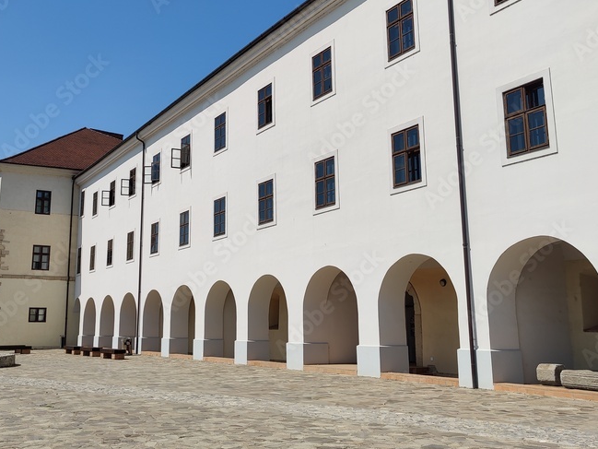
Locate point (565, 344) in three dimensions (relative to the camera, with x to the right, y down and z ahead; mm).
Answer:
(5321, 2382, 14496)

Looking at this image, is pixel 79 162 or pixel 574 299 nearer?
pixel 574 299

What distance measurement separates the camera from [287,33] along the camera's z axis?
66.5 feet

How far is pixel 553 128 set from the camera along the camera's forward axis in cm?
1238

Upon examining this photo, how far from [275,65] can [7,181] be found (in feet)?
75.6

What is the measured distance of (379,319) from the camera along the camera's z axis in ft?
52.6

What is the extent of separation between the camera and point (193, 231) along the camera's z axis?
82.2 ft

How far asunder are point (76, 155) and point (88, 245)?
745 centimetres

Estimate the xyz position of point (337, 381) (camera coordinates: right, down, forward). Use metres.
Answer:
(0.82, 3.37, 15.36)

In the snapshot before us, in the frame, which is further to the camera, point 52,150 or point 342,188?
point 52,150

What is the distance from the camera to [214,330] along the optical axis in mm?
24272

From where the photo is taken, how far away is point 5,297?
120 ft

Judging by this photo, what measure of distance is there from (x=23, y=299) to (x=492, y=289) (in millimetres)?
30194

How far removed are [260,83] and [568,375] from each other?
13.0m

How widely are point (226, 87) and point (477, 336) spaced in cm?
1366

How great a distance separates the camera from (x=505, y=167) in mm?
13239

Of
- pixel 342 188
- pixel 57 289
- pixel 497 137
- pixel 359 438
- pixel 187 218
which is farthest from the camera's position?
pixel 57 289

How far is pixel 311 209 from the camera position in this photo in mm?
18705

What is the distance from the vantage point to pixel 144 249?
29212 millimetres

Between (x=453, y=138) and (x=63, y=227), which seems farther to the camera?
(x=63, y=227)

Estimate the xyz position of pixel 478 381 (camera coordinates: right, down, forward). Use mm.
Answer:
(3351, 2919, 13491)

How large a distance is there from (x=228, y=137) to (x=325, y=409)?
14.2 m

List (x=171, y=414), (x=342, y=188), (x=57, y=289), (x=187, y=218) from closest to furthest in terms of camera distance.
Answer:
(x=171, y=414), (x=342, y=188), (x=187, y=218), (x=57, y=289)
